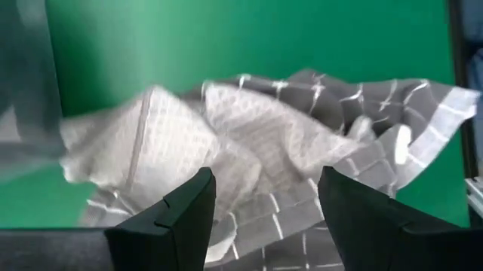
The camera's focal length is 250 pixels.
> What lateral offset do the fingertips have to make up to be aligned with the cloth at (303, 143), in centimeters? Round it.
right 3 centimetres
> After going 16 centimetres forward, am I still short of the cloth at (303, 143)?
no
